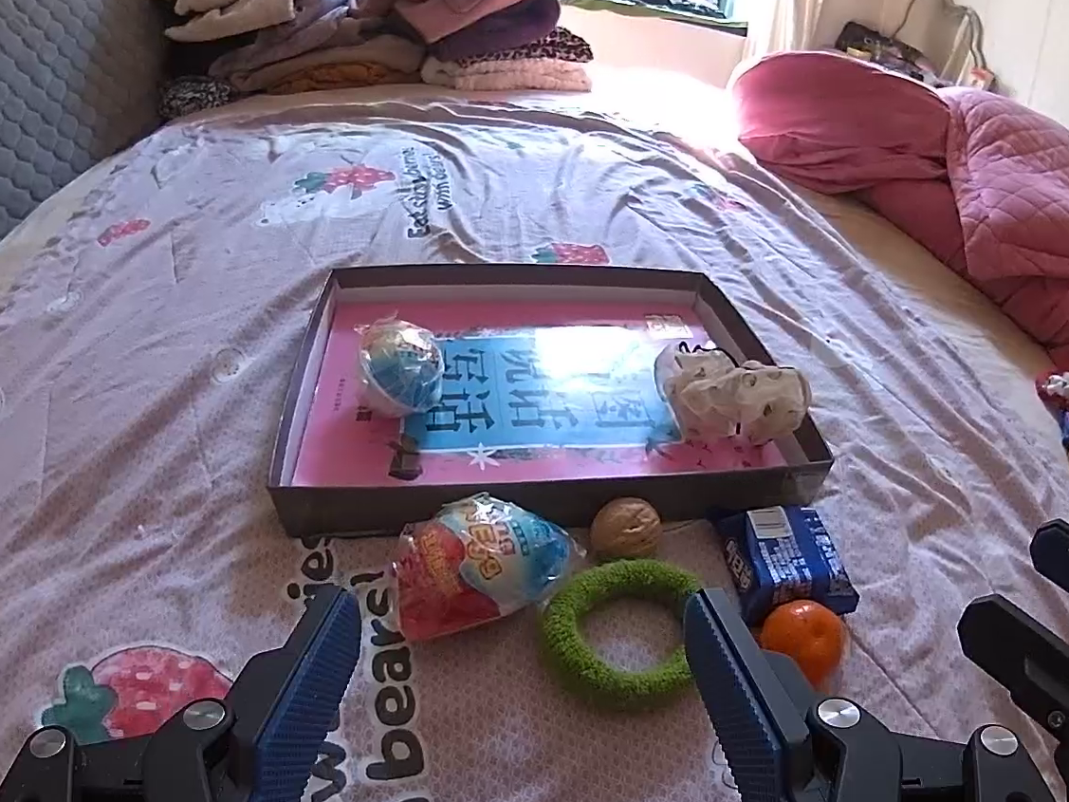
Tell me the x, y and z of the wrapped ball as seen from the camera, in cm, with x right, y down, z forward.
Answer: (-6.6, -4.1, 30.3)
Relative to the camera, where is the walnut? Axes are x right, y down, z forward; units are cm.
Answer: (4.5, 3.8, 26.6)
